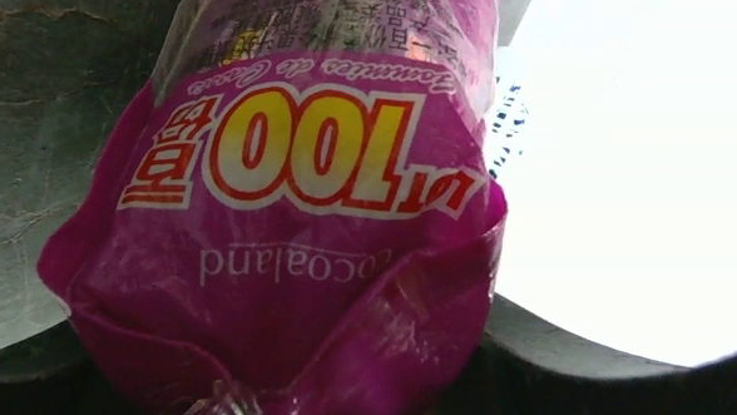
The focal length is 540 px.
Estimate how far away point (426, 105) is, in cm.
8.6
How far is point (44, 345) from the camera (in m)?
0.078
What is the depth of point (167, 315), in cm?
7.6
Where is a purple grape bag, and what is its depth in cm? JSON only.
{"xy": [270, 258], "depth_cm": 7.8}
